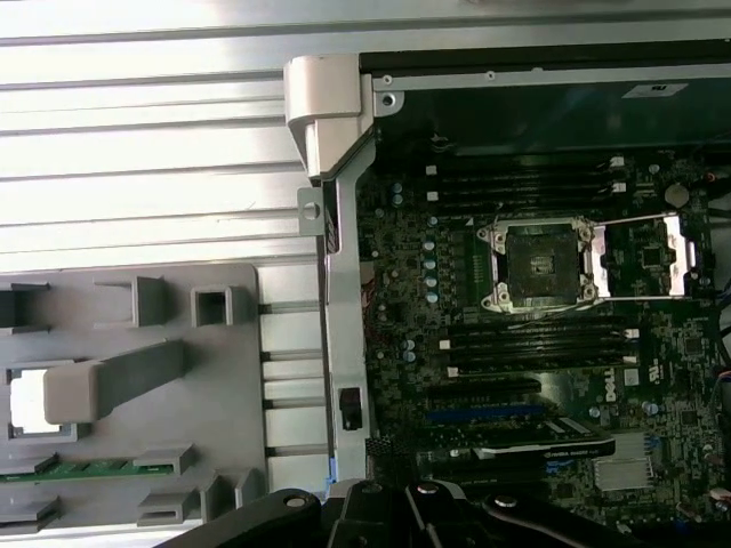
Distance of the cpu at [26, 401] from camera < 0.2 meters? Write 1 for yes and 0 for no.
0
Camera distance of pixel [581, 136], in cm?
~33.6 centimeters
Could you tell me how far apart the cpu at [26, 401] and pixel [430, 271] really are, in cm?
~33.4 centimeters
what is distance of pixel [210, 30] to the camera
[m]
~0.387 meters
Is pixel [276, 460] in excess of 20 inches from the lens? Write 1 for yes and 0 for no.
0
